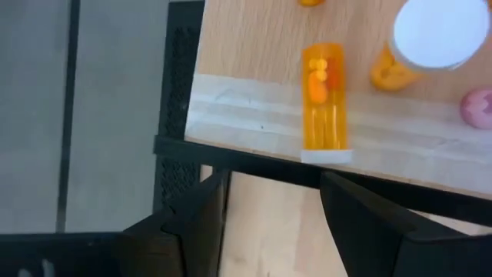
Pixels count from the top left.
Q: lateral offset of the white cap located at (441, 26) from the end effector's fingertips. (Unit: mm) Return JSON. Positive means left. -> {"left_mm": -50}
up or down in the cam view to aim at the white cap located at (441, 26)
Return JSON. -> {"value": "up"}
